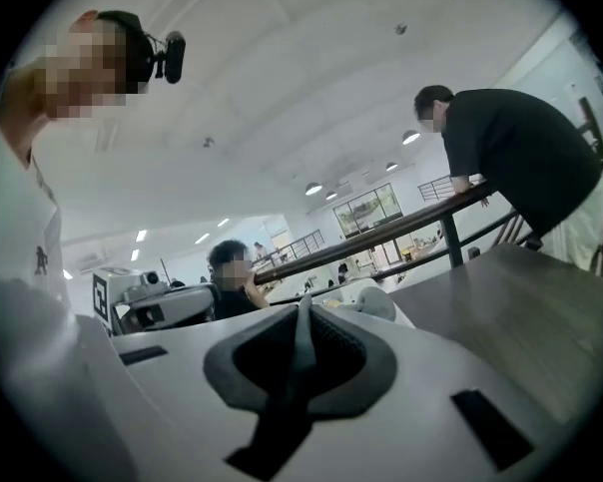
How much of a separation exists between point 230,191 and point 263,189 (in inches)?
51.33

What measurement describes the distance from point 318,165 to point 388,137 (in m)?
2.728

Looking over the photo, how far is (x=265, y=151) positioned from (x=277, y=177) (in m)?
1.433

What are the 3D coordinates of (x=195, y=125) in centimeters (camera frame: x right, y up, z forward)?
(-183.9, 194.0, 184.2)

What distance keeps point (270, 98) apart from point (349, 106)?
194.0 cm

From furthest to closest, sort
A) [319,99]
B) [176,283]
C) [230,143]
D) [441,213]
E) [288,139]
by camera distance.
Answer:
[288,139]
[230,143]
[319,99]
[176,283]
[441,213]

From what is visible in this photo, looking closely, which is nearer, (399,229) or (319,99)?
(399,229)

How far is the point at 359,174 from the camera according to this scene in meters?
5.645

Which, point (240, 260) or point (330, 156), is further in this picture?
point (330, 156)

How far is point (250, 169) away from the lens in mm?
3921

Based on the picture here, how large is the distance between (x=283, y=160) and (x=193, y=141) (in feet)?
8.317

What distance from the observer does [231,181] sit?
10.820 ft

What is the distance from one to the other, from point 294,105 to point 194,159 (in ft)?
7.517

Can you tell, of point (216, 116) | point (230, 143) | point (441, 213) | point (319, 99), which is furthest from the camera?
point (230, 143)

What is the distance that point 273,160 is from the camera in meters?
3.981

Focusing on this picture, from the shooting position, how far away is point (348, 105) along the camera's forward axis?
2.639m

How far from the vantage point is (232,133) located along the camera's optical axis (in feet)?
8.149

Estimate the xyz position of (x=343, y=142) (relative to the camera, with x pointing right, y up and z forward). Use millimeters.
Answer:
(1313, 3079, 4034)

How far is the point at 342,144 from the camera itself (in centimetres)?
411.6

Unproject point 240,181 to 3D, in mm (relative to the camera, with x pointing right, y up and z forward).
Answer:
(-1596, 1533, 3565)

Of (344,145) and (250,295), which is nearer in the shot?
(250,295)

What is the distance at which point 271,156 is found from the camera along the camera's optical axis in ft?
12.384

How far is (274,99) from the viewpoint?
2078 millimetres
